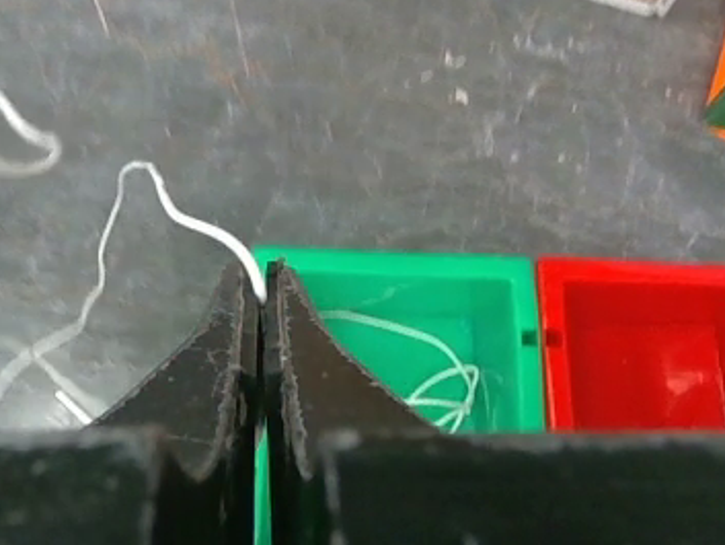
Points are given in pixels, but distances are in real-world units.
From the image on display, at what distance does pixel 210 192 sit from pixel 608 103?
22.9 centimetres

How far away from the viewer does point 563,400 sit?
0.334 m

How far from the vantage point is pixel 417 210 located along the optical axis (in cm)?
43.5

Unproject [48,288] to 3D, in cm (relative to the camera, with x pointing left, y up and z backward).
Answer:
(16.4, -0.9, -40.8)

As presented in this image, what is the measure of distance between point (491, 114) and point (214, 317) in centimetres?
36.4

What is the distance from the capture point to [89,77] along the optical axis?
443 millimetres

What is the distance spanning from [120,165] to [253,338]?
0.348 meters

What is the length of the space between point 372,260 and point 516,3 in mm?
222

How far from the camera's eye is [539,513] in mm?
34

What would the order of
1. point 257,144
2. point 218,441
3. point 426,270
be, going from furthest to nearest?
point 257,144 > point 426,270 > point 218,441

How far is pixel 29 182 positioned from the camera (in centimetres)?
42.3

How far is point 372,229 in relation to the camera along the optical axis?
431 mm

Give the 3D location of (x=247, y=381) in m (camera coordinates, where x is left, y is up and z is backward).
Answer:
(0.014, -0.013, -0.096)

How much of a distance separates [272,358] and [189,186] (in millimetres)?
343

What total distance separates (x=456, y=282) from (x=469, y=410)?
0.260ft

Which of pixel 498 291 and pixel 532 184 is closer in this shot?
pixel 498 291

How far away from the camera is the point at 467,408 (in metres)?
0.401

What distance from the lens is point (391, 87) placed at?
1.492 feet

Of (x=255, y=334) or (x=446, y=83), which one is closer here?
(x=255, y=334)

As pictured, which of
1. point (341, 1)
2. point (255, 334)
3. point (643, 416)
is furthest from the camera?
point (341, 1)

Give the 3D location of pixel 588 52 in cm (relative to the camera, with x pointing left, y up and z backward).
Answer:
(-13.0, 12.8, -47.0)

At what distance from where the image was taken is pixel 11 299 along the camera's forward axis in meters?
0.405

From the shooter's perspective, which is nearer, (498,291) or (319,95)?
(498,291)
